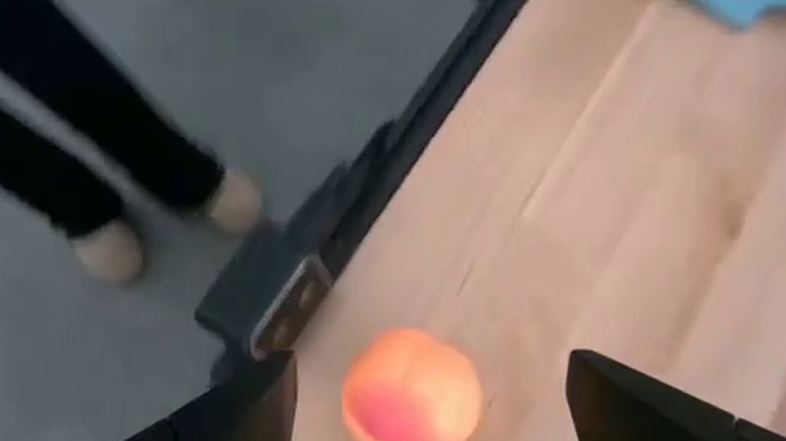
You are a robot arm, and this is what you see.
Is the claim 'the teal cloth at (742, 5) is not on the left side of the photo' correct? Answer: yes
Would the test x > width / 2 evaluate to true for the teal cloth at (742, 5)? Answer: yes
